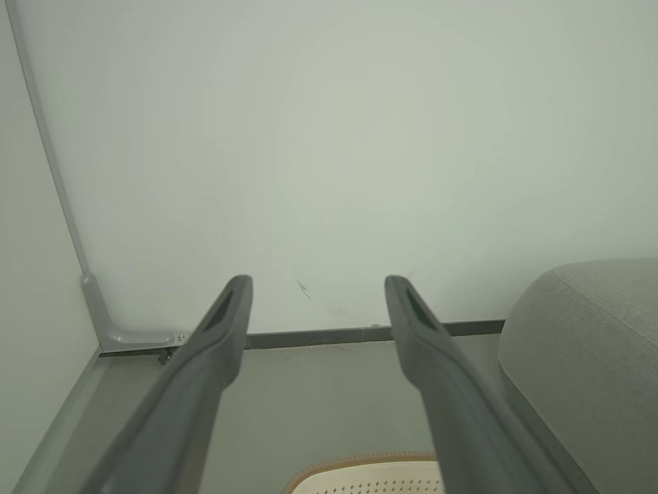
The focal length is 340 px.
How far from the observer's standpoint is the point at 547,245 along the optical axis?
892mm

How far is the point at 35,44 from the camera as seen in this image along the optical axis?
0.58 meters

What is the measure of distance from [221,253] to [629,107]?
1.00 meters

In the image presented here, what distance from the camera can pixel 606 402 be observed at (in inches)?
18.73

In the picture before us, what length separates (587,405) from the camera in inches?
19.85

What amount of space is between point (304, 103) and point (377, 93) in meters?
0.15

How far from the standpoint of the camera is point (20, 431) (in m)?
0.53

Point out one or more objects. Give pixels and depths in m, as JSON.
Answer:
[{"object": "basket", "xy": [367, 473], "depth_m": 0.485}]

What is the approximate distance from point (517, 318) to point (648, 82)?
61.7 cm

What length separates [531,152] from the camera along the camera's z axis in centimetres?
77.3

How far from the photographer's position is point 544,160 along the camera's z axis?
0.78 metres

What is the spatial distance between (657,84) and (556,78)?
25.9 centimetres

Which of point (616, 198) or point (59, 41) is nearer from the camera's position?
point (59, 41)

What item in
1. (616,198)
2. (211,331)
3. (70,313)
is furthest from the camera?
(616,198)

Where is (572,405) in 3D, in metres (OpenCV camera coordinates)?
(0.388, 0.252, 0.533)

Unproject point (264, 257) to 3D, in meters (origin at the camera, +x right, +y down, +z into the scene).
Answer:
(-0.153, 0.026, 0.817)

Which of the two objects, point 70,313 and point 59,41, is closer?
point 59,41

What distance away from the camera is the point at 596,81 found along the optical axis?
712 mm
